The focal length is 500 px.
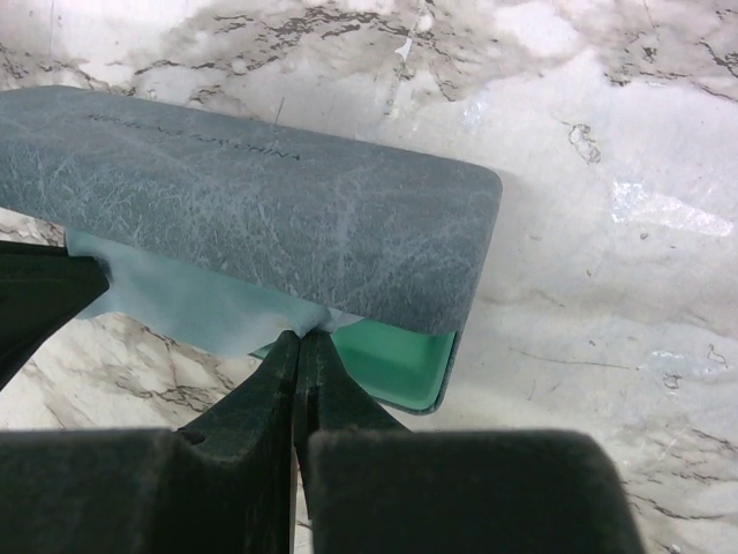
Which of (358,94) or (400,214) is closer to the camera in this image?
(400,214)

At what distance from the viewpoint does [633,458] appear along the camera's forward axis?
0.168 meters

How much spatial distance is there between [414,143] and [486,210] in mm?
65

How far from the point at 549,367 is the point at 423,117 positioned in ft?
0.300

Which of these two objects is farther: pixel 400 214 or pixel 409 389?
pixel 409 389

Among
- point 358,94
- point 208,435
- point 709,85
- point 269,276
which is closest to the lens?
point 208,435

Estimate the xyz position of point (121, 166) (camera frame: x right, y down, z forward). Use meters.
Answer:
(-0.053, -0.024, 0.102)

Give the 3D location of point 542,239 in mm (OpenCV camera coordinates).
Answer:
(54, -12, 161)

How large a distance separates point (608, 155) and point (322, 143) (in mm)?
83

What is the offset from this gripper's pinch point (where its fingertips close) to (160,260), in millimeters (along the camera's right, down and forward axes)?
(-53, -25, 20)

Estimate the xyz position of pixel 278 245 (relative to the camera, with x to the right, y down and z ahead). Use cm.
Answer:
(-1.7, -0.6, 9.4)

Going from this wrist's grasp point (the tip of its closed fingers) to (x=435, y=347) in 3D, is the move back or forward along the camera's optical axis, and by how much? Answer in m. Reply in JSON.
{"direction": "forward", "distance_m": 0.021}

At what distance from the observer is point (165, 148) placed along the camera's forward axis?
0.117m

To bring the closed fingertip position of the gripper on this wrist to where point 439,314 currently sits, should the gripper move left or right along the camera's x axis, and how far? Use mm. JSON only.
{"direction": "right", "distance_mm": 32}

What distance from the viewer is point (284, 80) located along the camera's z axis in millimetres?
172

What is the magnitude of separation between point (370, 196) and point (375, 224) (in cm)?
1.4

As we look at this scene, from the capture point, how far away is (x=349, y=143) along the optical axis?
14.1 centimetres

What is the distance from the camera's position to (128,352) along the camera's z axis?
0.221 meters

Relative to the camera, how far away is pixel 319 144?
0.138 metres

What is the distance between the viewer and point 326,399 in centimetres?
9.1

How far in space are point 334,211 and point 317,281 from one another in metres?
0.013

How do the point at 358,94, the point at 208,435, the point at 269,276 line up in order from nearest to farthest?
the point at 208,435 → the point at 269,276 → the point at 358,94

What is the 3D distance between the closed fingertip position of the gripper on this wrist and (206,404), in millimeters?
92

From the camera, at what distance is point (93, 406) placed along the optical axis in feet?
0.773

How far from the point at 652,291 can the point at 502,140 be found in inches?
2.50

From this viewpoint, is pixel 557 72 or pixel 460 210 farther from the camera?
pixel 557 72

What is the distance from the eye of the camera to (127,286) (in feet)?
0.578
